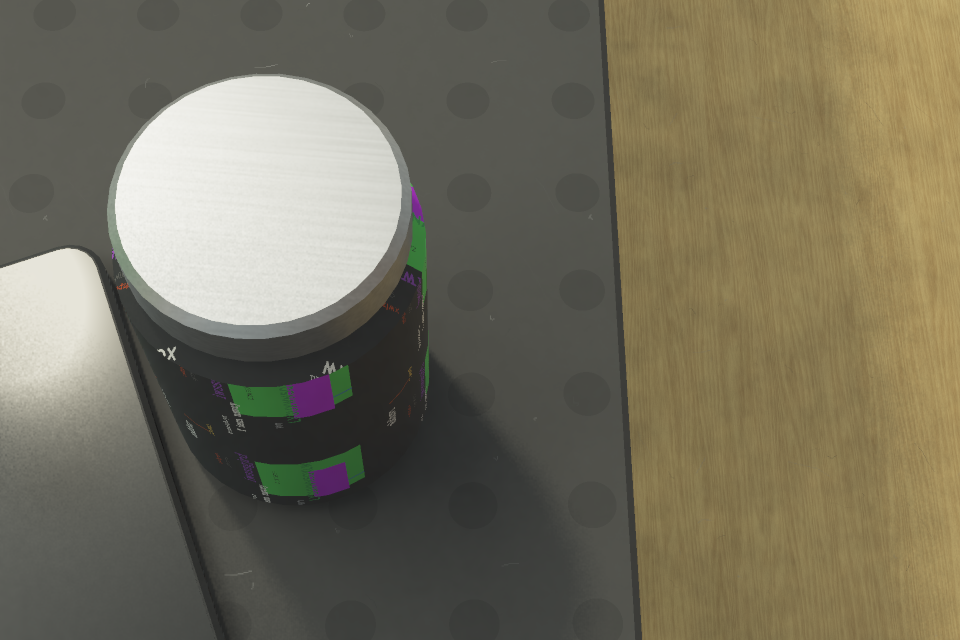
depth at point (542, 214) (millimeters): 415
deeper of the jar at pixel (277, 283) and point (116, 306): point (116, 306)
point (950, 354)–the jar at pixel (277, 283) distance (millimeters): 1190
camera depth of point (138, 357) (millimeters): 394
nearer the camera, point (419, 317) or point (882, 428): point (419, 317)
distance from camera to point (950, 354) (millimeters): 1379
